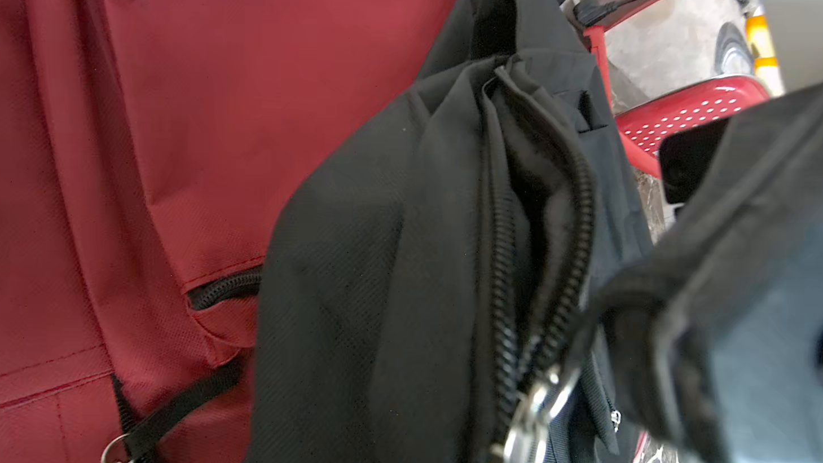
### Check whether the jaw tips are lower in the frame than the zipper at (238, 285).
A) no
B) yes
B

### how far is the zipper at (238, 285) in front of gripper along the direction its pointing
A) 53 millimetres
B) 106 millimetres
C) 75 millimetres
C

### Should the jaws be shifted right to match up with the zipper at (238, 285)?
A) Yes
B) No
B

